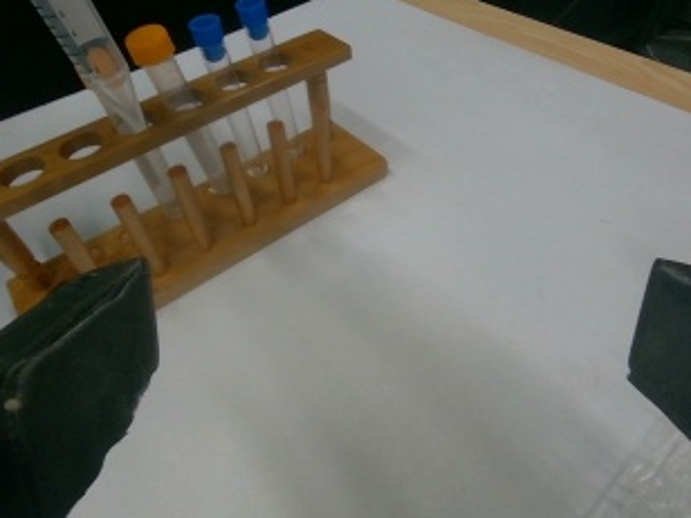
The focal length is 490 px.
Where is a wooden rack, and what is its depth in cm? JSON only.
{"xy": [194, 245], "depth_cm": 29.3}
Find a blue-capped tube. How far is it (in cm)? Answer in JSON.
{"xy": [205, 30], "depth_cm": 24.9}
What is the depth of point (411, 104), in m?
0.404
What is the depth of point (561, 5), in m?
1.365
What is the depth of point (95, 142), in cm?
25.8
